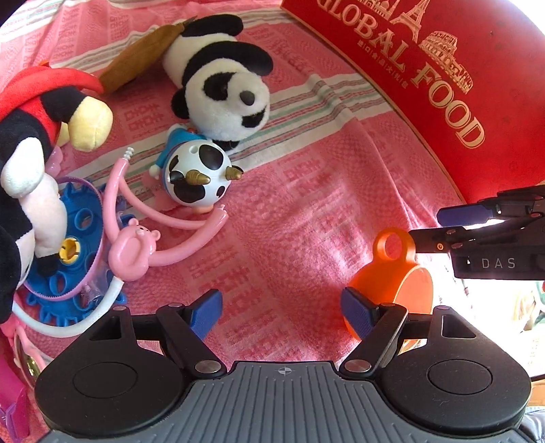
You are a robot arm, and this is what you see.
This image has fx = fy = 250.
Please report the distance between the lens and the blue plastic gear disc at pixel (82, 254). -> Measured from the camera, the blue plastic gear disc at pixel (82, 254) is 0.150 m away.
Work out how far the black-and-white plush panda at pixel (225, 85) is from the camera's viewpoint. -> Seen from the camera, the black-and-white plush panda at pixel (225, 85) lies at a depth of 0.164 m.
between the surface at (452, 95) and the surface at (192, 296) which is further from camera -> Of the two, the surface at (452, 95) and the surface at (192, 296), the farther is the surface at (452, 95).
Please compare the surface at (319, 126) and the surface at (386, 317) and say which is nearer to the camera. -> Between the surface at (386, 317) and the surface at (319, 126), the nearer to the camera turns out to be the surface at (386, 317).
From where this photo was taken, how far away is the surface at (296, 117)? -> Relative to the camera, the surface at (296, 117) sits at a depth of 0.256 m.
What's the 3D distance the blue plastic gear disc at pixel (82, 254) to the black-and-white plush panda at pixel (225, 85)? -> A string stretched from the blue plastic gear disc at pixel (82, 254) to the black-and-white plush panda at pixel (225, 85) would measure 0.168 m.
